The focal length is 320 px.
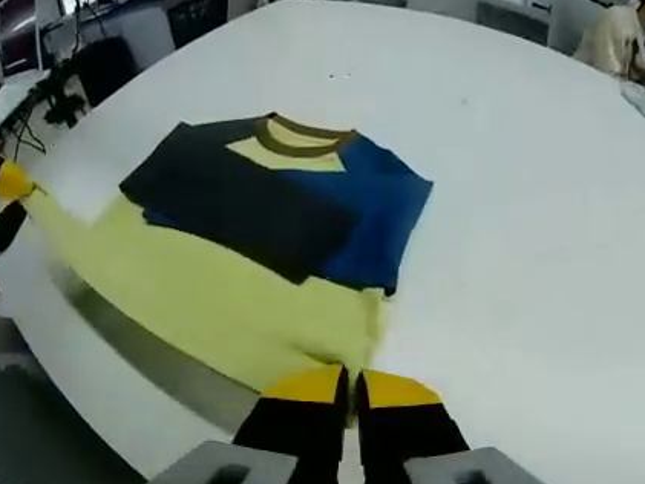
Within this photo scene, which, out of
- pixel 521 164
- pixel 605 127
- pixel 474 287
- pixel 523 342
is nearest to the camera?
pixel 523 342

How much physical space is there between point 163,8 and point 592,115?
7.396ft

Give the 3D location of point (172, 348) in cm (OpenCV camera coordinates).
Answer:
(-13.2, 9.5, 25.2)

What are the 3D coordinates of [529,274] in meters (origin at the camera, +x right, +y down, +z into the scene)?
(0.203, 0.036, 0.272)

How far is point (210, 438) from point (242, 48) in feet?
2.383

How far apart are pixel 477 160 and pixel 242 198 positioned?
0.952 feet

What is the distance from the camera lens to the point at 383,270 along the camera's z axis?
0.280 meters

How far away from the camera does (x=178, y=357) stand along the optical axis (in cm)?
24.7

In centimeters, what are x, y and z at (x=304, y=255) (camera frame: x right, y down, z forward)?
(-1.7, 1.2, 29.7)

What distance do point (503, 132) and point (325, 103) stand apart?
27.2cm

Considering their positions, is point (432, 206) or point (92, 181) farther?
point (92, 181)

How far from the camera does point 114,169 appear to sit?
39.9 cm

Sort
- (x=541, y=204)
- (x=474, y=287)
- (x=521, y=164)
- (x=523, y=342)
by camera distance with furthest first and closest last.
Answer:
(x=521, y=164), (x=541, y=204), (x=474, y=287), (x=523, y=342)

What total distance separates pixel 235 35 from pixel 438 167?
2.170ft

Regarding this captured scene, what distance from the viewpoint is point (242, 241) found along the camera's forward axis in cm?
30.9

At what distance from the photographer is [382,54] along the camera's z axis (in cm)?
56.4

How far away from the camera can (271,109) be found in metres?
0.452

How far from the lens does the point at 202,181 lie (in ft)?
1.171

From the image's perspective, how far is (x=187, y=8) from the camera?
63.59 inches

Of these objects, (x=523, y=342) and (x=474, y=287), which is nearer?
(x=523, y=342)

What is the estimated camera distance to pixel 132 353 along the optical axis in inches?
9.75

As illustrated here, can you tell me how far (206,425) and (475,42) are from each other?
908 millimetres

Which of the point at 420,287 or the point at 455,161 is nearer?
the point at 420,287
